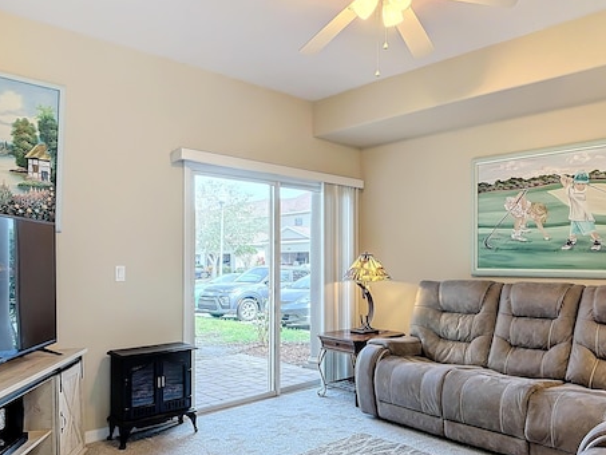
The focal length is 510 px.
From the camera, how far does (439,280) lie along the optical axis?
472 cm

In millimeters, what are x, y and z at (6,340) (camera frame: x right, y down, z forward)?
(-1548, 595, 2733)

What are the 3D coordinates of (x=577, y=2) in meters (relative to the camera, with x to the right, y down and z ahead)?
(1.65, -1.35, 3.07)

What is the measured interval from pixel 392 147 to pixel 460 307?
6.29ft

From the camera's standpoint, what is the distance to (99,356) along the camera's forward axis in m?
3.68

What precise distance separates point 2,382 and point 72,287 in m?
1.17

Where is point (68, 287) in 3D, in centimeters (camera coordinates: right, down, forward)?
(-159, 41, 356)

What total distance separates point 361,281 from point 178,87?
2.30m

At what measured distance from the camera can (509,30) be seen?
347 centimetres

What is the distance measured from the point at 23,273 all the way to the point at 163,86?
1874 millimetres

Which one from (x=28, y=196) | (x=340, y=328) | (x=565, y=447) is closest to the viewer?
(x=565, y=447)

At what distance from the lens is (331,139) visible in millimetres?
5256

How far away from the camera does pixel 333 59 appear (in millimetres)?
4080

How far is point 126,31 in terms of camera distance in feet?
12.0

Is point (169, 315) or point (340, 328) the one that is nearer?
point (169, 315)

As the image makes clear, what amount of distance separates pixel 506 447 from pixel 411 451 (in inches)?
23.4

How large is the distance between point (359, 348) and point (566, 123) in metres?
2.49

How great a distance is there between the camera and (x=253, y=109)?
472 cm

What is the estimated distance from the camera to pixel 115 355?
3.56 m

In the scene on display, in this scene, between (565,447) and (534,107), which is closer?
(565,447)

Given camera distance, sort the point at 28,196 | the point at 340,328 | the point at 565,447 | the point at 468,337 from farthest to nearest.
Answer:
the point at 340,328
the point at 468,337
the point at 28,196
the point at 565,447

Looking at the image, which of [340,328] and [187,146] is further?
[340,328]

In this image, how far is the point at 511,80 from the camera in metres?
3.61
